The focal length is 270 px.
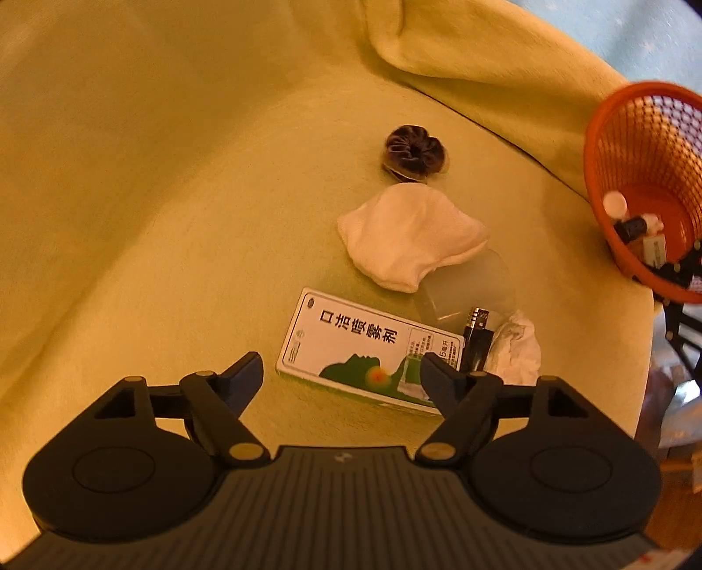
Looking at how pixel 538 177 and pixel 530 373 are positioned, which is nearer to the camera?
pixel 530 373

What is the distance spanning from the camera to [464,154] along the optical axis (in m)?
0.262

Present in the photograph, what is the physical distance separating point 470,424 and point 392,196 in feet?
0.531

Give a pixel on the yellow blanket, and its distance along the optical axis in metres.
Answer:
(175, 197), 0.203 metres

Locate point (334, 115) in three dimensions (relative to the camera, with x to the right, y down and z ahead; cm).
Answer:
(-1.9, -18.0, 25.0)

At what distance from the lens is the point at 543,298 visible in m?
0.222

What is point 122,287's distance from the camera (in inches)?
6.89

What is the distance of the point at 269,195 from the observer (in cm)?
21.5

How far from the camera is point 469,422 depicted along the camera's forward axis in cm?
6.7

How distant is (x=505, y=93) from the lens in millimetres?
225

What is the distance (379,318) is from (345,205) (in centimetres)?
10.6

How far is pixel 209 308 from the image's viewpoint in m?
0.182

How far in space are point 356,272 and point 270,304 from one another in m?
0.067

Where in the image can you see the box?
(371, 348)

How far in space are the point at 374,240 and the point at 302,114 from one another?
17.0cm

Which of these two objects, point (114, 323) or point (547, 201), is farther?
point (547, 201)

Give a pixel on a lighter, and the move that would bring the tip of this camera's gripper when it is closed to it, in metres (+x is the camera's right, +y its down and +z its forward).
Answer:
(475, 340), offset (0.083, 0.000, 0.041)

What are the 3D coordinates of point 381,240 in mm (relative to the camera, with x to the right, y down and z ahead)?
(20, -33, 189)

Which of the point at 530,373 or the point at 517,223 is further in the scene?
the point at 517,223

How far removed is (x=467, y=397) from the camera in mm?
80
